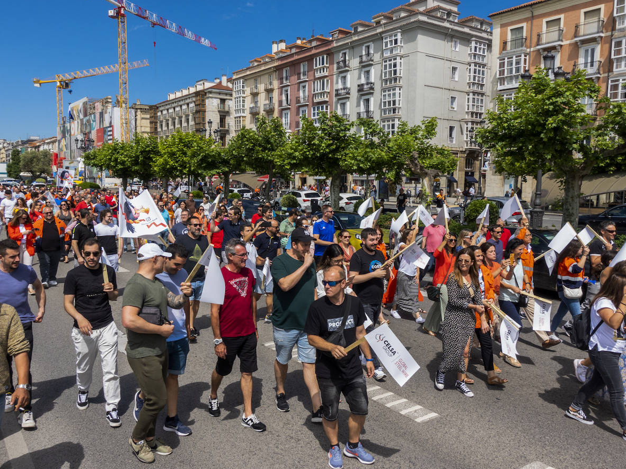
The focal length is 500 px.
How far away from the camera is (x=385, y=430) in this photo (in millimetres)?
4953

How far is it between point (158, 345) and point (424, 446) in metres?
2.60

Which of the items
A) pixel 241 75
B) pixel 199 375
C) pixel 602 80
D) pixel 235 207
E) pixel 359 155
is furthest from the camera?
pixel 241 75

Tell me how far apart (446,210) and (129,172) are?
48.3 meters

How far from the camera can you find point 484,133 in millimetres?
16322

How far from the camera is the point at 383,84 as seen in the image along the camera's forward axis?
170 feet

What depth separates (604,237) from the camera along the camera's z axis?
8917 mm

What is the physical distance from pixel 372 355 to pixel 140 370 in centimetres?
412

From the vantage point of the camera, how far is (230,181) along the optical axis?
5973 cm

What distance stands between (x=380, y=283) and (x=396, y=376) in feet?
7.35

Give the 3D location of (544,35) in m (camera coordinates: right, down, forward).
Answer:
(18.53, -16.00, 40.23)

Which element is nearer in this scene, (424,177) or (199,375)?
(199,375)

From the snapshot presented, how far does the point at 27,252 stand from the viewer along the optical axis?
10535mm

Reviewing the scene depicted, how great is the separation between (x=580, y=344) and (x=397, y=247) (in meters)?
4.23

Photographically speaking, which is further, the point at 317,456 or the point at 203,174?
the point at 203,174

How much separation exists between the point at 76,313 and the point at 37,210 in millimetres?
9628

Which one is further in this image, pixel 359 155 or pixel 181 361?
pixel 359 155

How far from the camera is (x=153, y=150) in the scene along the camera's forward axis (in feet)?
165

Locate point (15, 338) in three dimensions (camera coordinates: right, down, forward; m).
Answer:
(-2.14, 0.75, 3.61)

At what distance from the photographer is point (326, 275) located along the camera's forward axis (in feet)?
13.7

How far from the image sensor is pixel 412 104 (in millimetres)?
49719

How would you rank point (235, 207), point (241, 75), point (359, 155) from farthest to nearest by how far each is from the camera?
point (241, 75) → point (359, 155) → point (235, 207)

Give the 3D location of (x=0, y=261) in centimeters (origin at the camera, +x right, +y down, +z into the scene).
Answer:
(-315, 27, 505)
